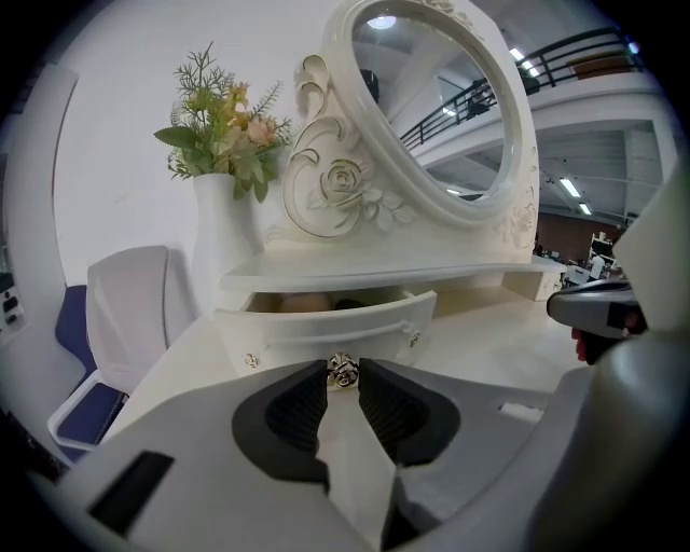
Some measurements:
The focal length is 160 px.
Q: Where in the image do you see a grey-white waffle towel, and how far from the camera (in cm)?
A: I can't see the grey-white waffle towel here.
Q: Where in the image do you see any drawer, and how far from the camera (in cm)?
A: (323, 322), 10.4 cm
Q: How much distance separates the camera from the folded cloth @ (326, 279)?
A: No folded cloth in view, so I can't say.
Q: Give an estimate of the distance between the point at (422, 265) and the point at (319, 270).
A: Best guess: 9.9 cm.
